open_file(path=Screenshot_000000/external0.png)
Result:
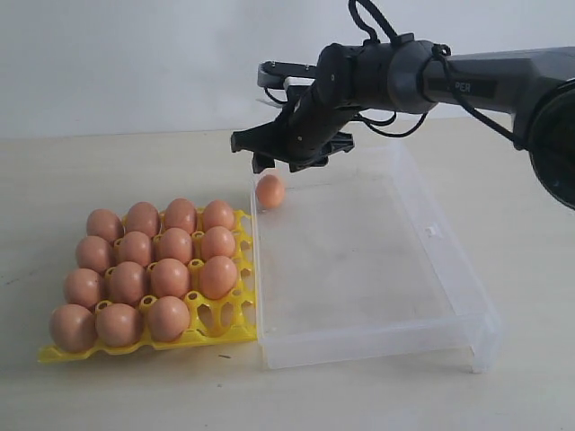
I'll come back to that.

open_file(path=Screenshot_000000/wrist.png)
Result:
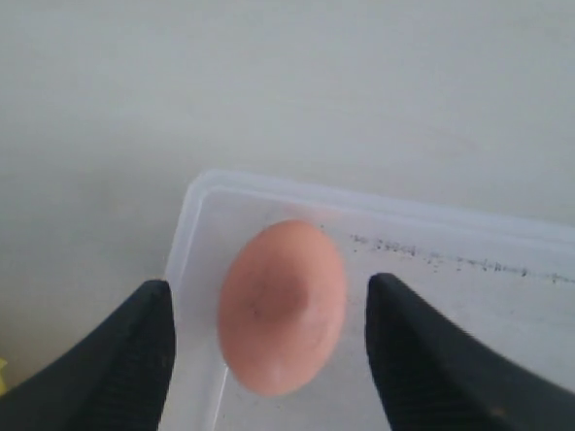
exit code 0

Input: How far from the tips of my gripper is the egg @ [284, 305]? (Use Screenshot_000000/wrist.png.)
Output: 29 mm
